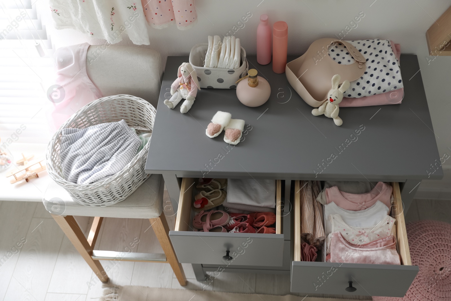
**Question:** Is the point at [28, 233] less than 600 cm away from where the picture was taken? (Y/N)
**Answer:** Y

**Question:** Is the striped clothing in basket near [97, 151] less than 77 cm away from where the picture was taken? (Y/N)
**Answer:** N

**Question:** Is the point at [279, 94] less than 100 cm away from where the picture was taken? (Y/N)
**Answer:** N

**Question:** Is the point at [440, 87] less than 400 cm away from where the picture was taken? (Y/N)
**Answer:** Y

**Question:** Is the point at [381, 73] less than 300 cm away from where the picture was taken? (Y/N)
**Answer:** Y

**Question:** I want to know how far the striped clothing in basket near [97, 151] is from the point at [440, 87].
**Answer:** about 48.0 in

